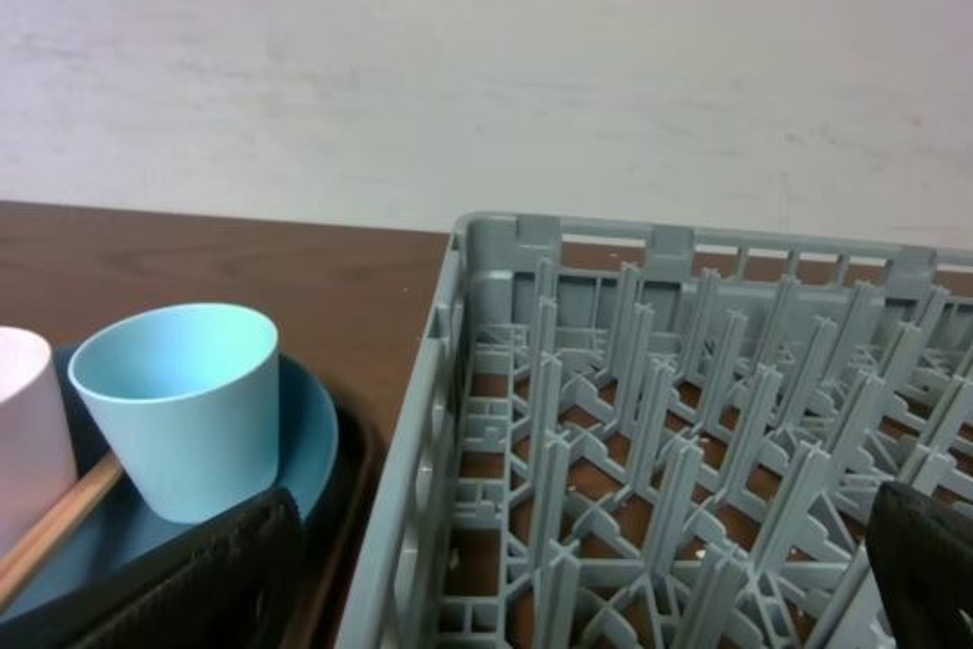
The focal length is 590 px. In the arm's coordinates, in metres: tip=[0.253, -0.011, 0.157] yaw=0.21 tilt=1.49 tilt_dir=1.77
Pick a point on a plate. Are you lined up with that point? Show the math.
Plate: pixel (121, 530)
Where the gripper would land if it went straight down: below the picture
Error right in the picture ≈ -0.194 m
Error up in the picture ≈ 0.117 m
Picture right, in the arm's axes = (cos(yaw), sin(yaw)) = (cos(0.21), sin(0.21)) = (0.978, 0.208)
Picture up, in the arm's axes = (-sin(yaw), cos(yaw)) = (-0.208, 0.978)
Move = error right · picture right + error up · picture up = -0.194 · (0.978, 0.208) + 0.117 · (-0.208, 0.978) = (-0.214, 0.074) m
Target = tip + move = (0.253, -0.011) + (-0.214, 0.074) = (0.039, 0.063) m
Distance to move = √((-0.214)² + 0.074²) = 0.226 m
Lined up (within 0.02 m)? 0.226 ≥ 0.02, so no
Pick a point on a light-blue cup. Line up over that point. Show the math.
Light-blue cup: pixel (173, 375)
Where the gripper would land if it went straight down: below the picture
Error right in the picture ≈ -0.184 m
Error up in the picture ≈ 0.163 m
Picture right, in the arm's axes = (cos(yaw), sin(yaw)) = (cos(0.21), sin(0.21)) = (0.978, 0.208)
Picture up, in the arm's axes = (-sin(yaw), cos(yaw)) = (-0.208, 0.978)
Move = error right · picture right + error up · picture up = -0.184 · (0.978, 0.208) + 0.163 · (-0.208, 0.978) = (-0.214, 0.121) m
Target = tip + move = (0.253, -0.011) + (-0.214, 0.121) = (0.039, 0.110) m
Distance to move = √((-0.214)² + 0.121²) = 0.246 m
Lined up to begin with (within 0.02 m)? 0.246 ≥ 0.02, so no
